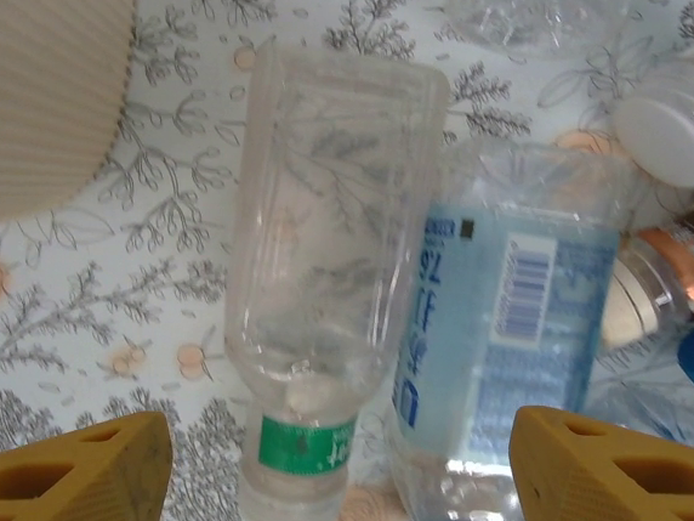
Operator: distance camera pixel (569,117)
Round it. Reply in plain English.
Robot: Around 0.19 meters.
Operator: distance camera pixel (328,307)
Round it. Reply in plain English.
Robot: Around 0.14 meters.
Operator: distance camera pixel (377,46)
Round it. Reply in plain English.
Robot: Around 0.19 meters.
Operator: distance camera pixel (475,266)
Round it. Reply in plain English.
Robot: Around 0.14 meters.
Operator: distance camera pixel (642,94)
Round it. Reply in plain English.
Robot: Around 0.16 meters.
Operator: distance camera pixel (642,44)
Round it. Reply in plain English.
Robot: Around 0.19 meters.
